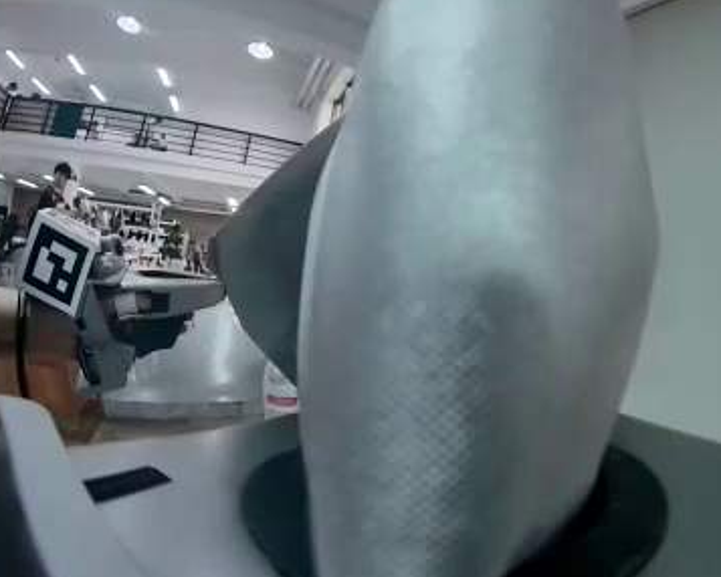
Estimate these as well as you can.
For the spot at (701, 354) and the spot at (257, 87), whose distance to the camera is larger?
The spot at (257, 87)
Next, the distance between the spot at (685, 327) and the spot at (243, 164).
~7.67 m
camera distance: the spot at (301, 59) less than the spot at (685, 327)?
Nope
